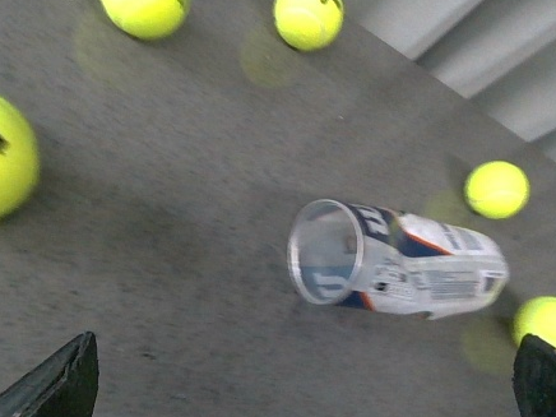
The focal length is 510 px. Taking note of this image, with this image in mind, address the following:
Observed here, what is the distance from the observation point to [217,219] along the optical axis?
367 mm

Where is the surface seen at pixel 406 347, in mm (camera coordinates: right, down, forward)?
(110, 119, 433)

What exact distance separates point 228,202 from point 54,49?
0.523ft

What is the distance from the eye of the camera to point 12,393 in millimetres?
76

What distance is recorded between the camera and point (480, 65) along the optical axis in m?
0.718

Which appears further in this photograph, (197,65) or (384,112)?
(384,112)

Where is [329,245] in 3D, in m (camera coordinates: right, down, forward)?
(0.038, 0.028, 0.375)

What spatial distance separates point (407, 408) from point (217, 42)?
1.158ft

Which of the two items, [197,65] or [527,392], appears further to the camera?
[197,65]

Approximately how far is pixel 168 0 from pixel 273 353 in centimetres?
26.3

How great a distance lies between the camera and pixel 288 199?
42.6 centimetres

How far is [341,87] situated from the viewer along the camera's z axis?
0.567 m

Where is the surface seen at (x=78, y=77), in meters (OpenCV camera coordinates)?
(-0.137, -0.090, 0.349)

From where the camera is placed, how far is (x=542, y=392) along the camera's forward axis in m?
0.091

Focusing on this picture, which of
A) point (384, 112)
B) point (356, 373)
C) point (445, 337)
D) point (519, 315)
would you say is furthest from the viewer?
point (384, 112)

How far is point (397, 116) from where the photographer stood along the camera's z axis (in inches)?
24.39

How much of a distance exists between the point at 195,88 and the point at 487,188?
0.361 meters

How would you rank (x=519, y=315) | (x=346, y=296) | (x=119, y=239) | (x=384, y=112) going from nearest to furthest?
(x=119, y=239)
(x=346, y=296)
(x=519, y=315)
(x=384, y=112)

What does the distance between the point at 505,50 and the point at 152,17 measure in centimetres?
50.6

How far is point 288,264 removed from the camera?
0.391 metres

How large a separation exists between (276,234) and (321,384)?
0.118m

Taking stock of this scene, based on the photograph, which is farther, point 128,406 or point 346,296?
point 346,296

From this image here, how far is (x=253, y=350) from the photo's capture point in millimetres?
336
